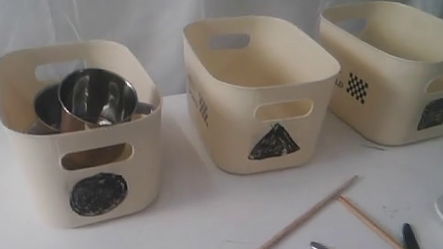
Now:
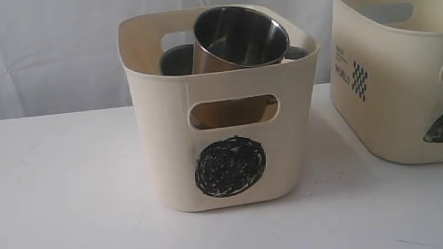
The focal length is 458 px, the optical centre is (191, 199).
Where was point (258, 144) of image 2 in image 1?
[120, 176]
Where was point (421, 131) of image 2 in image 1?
[246, 152]
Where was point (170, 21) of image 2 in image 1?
[41, 54]
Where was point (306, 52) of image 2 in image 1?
[152, 107]
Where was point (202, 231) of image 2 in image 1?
[81, 246]
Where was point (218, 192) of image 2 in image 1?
[91, 212]
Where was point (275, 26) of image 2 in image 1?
[128, 86]
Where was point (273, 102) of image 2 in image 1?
[129, 146]
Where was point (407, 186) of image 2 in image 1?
[237, 194]
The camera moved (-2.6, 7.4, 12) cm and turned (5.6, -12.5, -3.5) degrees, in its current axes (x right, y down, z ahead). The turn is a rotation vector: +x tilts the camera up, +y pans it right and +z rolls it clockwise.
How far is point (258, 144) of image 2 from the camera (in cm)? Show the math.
Same point in image 1: (120, 176)
Lens distortion: small
Without the rotation = (120, 176) rotated by (-5.6, 12.5, 3.5) degrees = (221, 220)
Shift in y = 220 - 144 = 76 px
Pixels from centre = 220 - 199 = 21 px
Depth = (focal length · move down - pixels from centre · move ahead) / shift = (458 · 7.4 - 21 · 12) / 76 = (3389.2 - 252) / 76 = 3137.2 / 76 = 41.3 cm
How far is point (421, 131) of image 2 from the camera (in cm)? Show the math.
Same point in image 1: (246, 152)
Lens distortion: small
Without the rotation = (246, 152) rotated by (-5.6, 12.5, 3.5) degrees = (353, 203)
Shift in y = 203 - 131 = 72 px
Pixels from centre = 203 - 199 = 4 px
Depth = (focal length · move down - pixels from centre · move ahead) / shift = (458 · 7.4 - 4 · 12) / 72 = (3389.2 - 48) / 72 = 3341.2 / 72 = 46.4 cm
